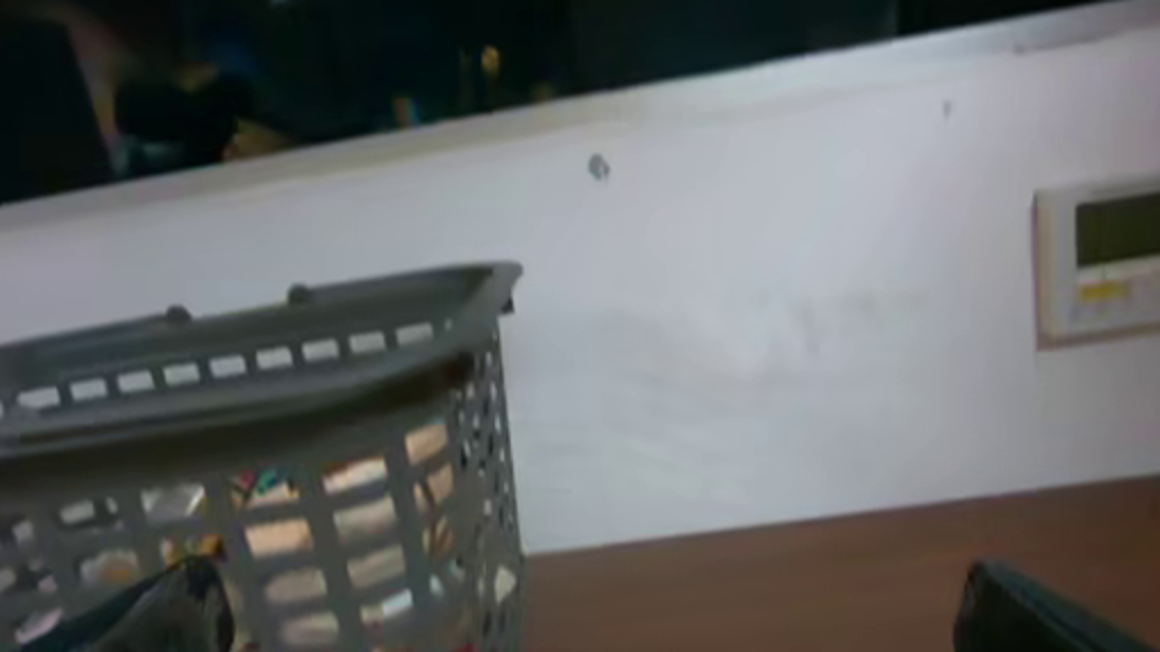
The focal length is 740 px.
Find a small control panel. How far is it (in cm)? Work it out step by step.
Location: (1118, 253)
Edges: (1114, 182), (1133, 331)
Apparent size = √((1133 - 1114)² + (331 - 182)²) = 150 px
True size ≈ 12.4 cm
Distance = focal length × true size / apparent size = 740 × 12.4 / 150 = 61.2 cm
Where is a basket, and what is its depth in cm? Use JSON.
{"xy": [216, 505], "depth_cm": 28.6}
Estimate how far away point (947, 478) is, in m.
0.643
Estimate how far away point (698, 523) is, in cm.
66.5
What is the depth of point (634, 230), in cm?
60.4
